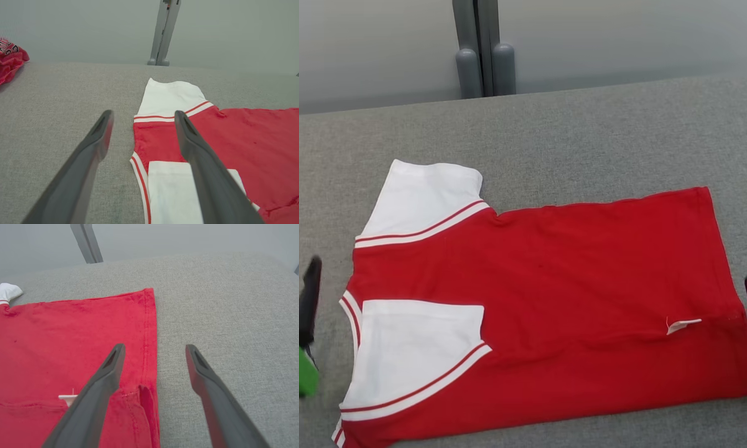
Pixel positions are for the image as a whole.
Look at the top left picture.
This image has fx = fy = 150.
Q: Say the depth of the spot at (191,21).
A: Its depth is about 61.7 cm.
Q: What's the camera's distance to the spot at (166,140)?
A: Close to 24.8 cm.
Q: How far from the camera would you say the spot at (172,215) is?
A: I'd estimate 18.5 cm.
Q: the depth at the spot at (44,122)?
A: Looks like 23.5 cm.
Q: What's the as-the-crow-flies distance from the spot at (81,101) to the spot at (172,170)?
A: I'd say 20.0 cm.
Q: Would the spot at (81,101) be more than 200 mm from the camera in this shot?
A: yes
